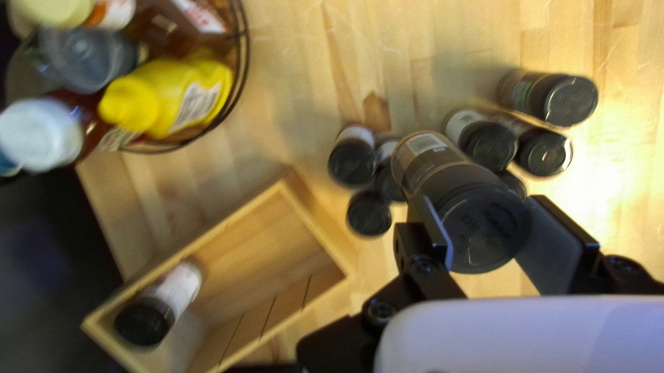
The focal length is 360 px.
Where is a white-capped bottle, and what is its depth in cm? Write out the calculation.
Position in the image: (41, 131)
Endpoints: (55, 91), (76, 160)
Size in the image = √((76 − 55)² + (160 − 91)²) = 72 px
Actual size ≈ 5.5 cm
Distance = focal length × actual size ÷ size in the image = 360 × 5.5 ÷ 72 = 27.5 cm
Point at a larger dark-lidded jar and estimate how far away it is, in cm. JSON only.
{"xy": [442, 165], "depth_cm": 17.9}
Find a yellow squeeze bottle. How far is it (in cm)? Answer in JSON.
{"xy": [166, 97], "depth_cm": 28.5}
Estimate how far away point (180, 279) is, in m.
0.448
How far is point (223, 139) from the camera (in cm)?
44.2
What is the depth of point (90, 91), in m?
0.273
